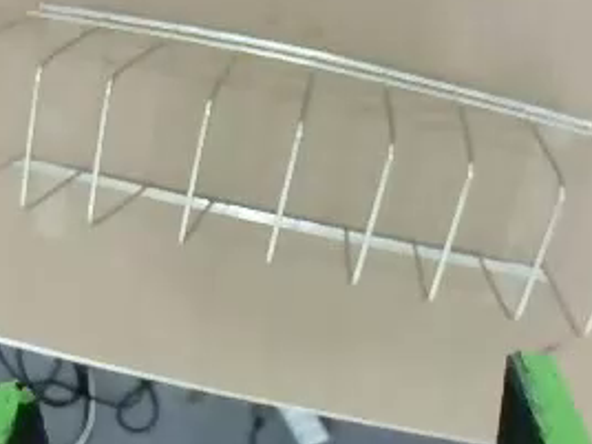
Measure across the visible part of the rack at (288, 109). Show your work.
Actual span ≈ 12.0 cm
Edge pixels: (267, 264), (314, 49)
Span in the image = sqrt((314 - 267)^2 + (264 - 49)^2) = 220 px
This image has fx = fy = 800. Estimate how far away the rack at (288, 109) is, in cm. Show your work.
Distance = focal length * actual span / span in the image = 800 * 12.0 / 220 = 43.6 cm
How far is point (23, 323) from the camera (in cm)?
47.1
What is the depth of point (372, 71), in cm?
40.4
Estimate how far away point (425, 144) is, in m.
0.414
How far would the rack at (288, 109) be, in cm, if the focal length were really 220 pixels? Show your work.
Distance = focal length * actual span / span in the image = 220 * 12.0 / 220 = 12.0 cm
